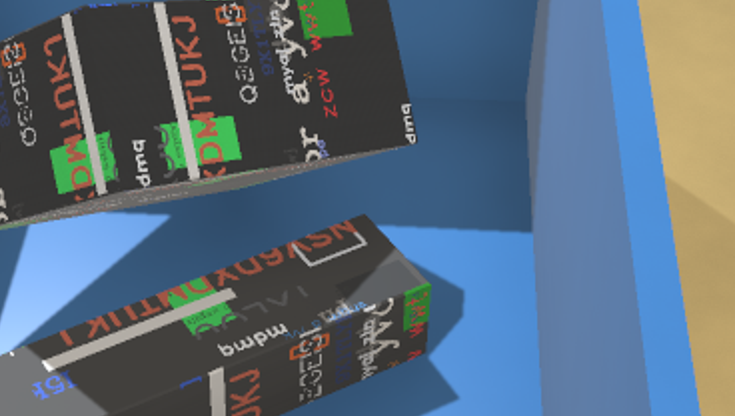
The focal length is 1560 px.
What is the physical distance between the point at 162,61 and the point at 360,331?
12.2 cm

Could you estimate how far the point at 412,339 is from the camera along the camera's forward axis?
0.57 meters

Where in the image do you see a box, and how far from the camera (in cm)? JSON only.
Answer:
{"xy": [178, 365], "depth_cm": 52.2}

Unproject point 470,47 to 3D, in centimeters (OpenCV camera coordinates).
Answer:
(4.4, -6.9, 68.0)

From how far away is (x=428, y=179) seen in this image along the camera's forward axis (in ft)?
2.15

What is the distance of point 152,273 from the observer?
60.8 cm

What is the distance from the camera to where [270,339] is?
0.53 metres

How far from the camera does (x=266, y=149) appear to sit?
1.719ft

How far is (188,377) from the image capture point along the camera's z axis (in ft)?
1.70

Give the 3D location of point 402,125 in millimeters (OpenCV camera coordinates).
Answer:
(13, -30, 577)

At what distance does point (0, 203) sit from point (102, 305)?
0.09 metres

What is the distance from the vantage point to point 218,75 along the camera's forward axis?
0.51 m

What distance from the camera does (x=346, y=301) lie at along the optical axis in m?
0.55
